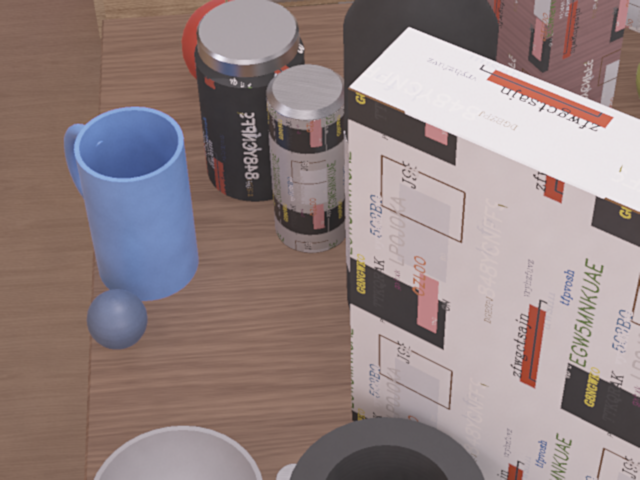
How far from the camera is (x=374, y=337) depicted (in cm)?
83.7

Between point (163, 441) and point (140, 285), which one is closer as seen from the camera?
point (163, 441)

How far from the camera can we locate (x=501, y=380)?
0.791 metres

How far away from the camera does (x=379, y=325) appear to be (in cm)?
82.6

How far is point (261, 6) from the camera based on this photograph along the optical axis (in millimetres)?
987

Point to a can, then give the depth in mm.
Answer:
(308, 157), 939 mm

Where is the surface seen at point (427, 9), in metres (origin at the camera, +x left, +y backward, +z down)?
(-0.058, -0.771, -0.123)

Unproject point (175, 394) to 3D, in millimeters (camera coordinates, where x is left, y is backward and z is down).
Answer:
(93, -931, 100)

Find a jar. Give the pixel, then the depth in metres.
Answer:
(239,90), 0.962 metres

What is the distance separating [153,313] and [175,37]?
0.964 ft

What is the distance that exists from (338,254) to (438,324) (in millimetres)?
228

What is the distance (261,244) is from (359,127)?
1.010ft

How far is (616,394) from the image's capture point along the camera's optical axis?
739 mm

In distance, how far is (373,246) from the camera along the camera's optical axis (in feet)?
2.561

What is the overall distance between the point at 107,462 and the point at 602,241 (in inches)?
13.75

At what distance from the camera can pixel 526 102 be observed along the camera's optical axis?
0.698 m

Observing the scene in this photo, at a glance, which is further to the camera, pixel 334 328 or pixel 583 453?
pixel 334 328

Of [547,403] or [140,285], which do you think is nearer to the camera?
[547,403]

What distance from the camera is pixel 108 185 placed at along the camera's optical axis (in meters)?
0.906
